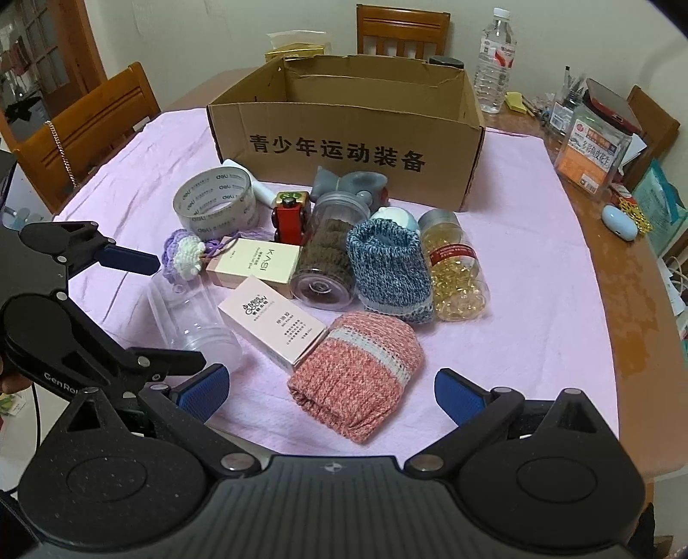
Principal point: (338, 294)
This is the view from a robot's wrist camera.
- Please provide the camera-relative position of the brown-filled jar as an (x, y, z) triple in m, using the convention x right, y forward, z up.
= -0.007, 0.238, 0.021
